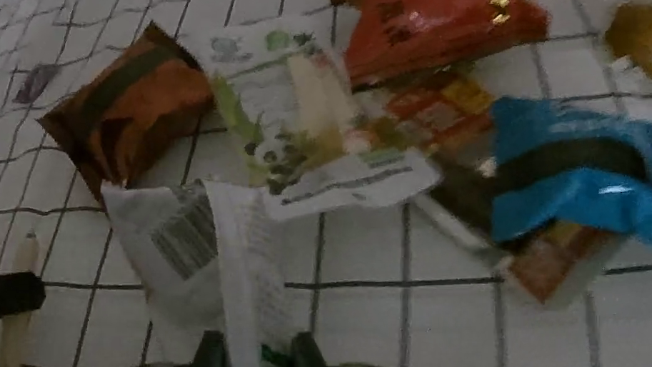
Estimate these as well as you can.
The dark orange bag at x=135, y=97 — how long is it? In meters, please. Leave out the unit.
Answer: 0.086
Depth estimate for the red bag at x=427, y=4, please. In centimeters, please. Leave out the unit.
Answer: 22.3
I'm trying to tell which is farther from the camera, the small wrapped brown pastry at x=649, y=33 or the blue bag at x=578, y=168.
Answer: small wrapped brown pastry
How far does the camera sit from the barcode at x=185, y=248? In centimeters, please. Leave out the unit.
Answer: 16.9
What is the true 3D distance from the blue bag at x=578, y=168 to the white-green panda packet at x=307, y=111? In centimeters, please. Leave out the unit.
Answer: 12.9
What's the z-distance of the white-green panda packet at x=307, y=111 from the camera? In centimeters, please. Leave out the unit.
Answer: 24.8
